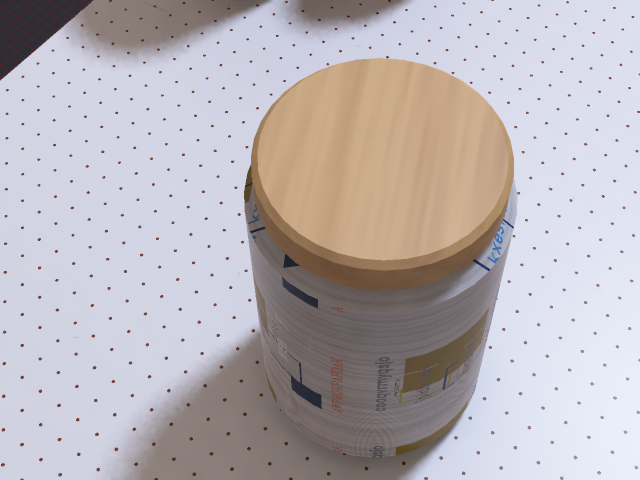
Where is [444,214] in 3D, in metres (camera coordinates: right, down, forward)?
(0.035, -0.007, 0.311)

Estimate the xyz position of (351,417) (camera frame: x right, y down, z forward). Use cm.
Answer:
(1.1, 6.0, 38.2)

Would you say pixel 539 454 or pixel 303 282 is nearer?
pixel 303 282

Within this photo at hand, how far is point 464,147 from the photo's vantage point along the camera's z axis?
1.061 ft

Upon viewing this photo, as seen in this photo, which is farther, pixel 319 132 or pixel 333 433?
pixel 333 433

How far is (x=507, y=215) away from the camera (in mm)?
331

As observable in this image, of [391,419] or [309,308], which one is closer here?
[309,308]

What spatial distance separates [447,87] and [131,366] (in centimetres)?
17.9

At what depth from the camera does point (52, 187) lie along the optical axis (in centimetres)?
48.4

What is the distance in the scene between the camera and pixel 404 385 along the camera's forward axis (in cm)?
36.0

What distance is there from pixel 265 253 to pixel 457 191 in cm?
5.9

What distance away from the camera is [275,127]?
12.93 inches

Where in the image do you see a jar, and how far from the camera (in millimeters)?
(378, 250), 305 millimeters

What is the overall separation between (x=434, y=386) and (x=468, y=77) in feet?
0.631

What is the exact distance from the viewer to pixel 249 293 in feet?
1.491

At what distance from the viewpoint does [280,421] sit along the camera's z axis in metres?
0.424

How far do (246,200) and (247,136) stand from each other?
16.4 cm

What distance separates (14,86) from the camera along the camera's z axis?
51.5cm
